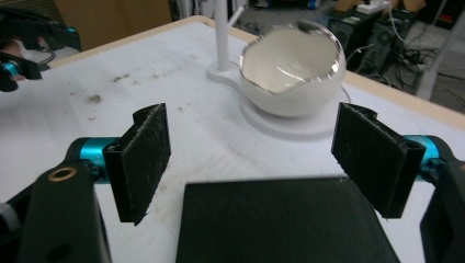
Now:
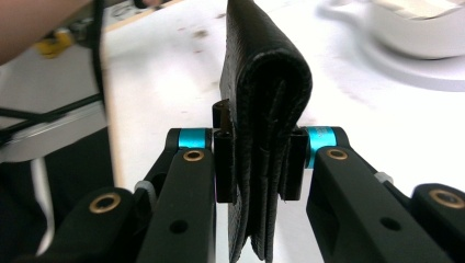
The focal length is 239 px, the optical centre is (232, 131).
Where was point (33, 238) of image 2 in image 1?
out of view
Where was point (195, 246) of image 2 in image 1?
on the gripper
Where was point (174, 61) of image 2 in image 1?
[63, 130]
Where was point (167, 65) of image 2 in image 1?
[53, 135]
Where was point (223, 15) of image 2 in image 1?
[118, 79]
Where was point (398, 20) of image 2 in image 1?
[260, 92]
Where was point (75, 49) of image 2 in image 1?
out of view
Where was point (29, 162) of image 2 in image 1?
out of view
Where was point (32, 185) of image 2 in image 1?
out of view
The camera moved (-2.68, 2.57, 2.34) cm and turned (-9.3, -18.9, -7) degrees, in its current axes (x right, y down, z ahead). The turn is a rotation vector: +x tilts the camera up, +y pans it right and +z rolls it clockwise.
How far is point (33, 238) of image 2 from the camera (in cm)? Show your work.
Same point in image 1: out of view, so can't triangulate
Estimated depth ≈ 30.2 cm
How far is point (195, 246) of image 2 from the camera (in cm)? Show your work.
Same point in image 1: it moves with the camera, so can't triangulate
Estimated depth ≈ 4.7 cm
